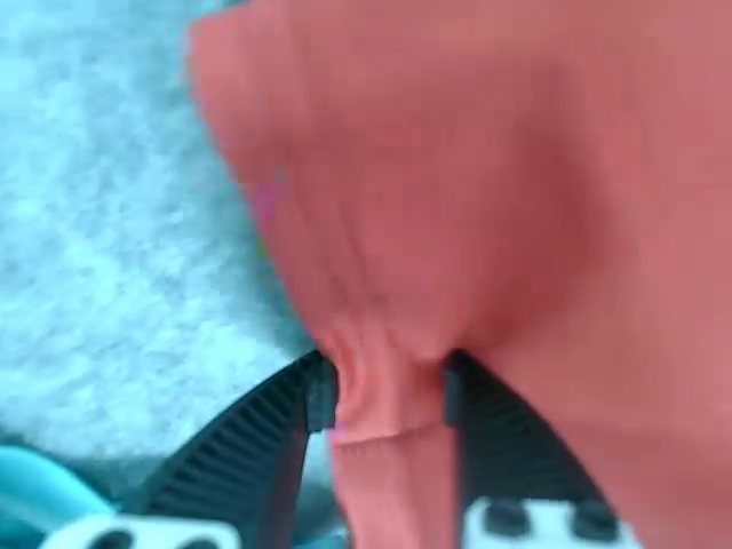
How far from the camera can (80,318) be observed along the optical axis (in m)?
0.11

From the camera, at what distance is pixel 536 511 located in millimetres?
76

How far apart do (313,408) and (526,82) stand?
0.08 meters

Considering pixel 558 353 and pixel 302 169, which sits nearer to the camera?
pixel 302 169

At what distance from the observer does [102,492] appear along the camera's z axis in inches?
5.16

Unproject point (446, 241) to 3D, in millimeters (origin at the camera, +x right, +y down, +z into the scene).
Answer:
(17, -7, 107)

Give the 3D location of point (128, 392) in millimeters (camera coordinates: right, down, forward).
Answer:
(-55, 27, 120)

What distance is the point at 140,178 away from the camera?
101 mm

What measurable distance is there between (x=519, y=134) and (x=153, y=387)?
97 mm

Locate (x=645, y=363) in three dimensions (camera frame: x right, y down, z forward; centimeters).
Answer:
(6.4, 2.0, 11.8)

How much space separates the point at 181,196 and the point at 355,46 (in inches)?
1.73

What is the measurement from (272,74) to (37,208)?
5.5 centimetres

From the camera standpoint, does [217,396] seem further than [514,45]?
Yes

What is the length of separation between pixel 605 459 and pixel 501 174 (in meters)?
0.08

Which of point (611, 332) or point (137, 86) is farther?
point (611, 332)

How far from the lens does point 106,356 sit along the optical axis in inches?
4.57

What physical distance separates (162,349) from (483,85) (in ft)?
0.29

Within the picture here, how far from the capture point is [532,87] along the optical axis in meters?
0.10

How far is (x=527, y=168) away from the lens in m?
0.10

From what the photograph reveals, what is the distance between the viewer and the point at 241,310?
0.370ft

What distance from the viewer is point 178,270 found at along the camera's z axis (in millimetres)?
109
